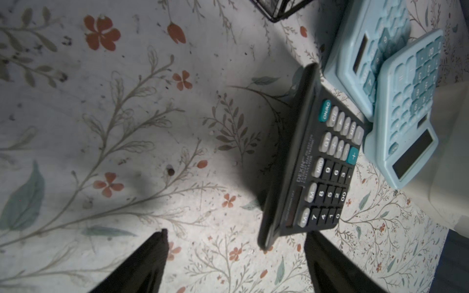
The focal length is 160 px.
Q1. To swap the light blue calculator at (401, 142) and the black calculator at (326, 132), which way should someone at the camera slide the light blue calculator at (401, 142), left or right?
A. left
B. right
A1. A.

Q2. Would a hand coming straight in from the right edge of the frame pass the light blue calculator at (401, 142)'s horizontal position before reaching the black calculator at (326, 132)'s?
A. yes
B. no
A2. A.

